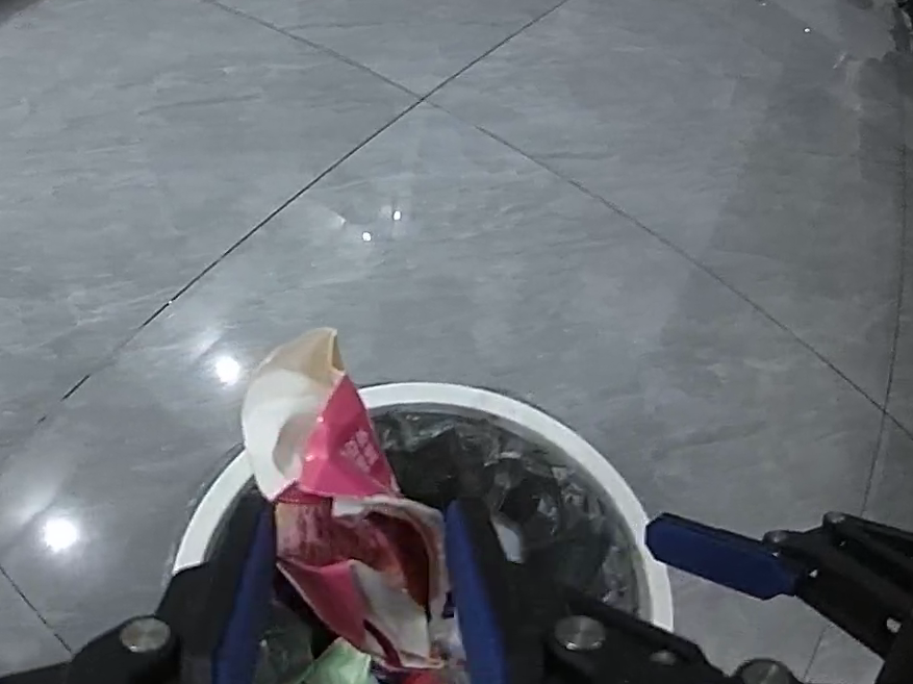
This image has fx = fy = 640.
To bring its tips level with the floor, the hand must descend 43.4 centimetres.
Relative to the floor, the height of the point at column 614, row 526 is 26.8 centimetres.
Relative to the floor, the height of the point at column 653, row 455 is 0.0 centimetres.
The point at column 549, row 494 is 25.8 centimetres above the floor.
